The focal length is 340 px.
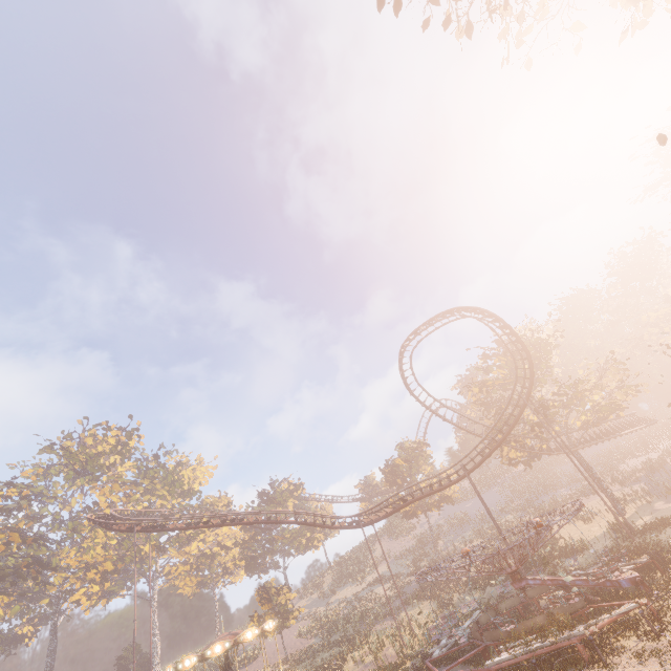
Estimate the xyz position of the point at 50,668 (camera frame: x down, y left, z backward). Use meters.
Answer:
(44.83, 38.34, -45.19)

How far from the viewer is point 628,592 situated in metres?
15.2

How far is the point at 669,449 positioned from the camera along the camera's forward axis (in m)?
39.5

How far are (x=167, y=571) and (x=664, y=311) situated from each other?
299 ft

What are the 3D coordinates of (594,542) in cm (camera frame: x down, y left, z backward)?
(1706, -2138, -2764)

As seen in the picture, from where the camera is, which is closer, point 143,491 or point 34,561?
point 34,561

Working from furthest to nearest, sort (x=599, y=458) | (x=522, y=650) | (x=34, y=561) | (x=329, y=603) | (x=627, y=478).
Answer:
(x=599, y=458) → (x=329, y=603) → (x=34, y=561) → (x=627, y=478) → (x=522, y=650)

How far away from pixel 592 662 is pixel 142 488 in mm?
61435

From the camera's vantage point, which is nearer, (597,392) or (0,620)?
(597,392)

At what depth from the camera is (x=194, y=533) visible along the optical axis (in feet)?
179

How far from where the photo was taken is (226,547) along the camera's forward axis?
57.5 meters

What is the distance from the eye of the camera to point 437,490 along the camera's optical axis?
2905 cm

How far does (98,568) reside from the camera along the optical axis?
1864 inches

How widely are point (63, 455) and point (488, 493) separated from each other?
255 feet

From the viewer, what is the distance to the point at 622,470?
137ft

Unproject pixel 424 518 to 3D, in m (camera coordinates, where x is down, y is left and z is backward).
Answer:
(38.89, -18.83, -71.31)

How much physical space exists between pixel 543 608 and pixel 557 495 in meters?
33.5

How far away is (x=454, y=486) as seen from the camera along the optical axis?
154 ft

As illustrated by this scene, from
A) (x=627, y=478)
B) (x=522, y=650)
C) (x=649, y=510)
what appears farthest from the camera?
(x=627, y=478)

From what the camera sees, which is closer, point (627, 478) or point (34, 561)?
point (627, 478)

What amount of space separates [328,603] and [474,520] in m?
25.9

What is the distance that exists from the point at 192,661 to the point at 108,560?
35.1 m

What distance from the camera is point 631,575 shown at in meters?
15.3
